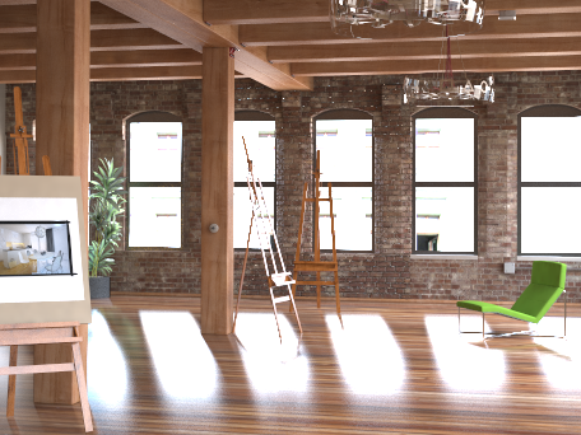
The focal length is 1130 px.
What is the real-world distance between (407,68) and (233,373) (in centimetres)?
648

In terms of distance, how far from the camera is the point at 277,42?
39.4ft

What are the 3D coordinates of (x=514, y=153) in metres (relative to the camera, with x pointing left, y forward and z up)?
(-3.17, 16.28, 0.92)

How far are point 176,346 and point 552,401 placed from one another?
4.09 m

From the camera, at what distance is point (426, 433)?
697cm

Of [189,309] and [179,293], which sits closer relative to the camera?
[189,309]

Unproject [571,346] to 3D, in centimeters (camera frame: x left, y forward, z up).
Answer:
(-277, 1141, -128)

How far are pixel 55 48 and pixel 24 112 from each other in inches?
401

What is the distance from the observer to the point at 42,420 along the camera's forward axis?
716 cm

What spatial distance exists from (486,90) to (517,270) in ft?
22.1

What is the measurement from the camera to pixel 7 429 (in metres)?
6.86

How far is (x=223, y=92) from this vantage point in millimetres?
12029

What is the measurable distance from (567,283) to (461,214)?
1.75m

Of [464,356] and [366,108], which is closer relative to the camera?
[464,356]

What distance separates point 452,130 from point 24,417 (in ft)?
34.4

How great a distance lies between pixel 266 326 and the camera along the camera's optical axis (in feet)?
42.5

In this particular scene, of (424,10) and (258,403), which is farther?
(258,403)

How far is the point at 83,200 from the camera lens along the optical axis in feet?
25.9

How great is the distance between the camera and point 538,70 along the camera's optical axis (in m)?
14.6

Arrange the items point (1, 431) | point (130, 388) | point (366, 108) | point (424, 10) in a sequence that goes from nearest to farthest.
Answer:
point (424, 10), point (1, 431), point (130, 388), point (366, 108)

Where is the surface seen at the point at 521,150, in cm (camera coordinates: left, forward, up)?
(-330, 1638, 96)

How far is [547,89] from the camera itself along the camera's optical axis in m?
16.1

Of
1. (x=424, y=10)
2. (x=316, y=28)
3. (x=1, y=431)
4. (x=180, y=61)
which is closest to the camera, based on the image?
(x=424, y=10)
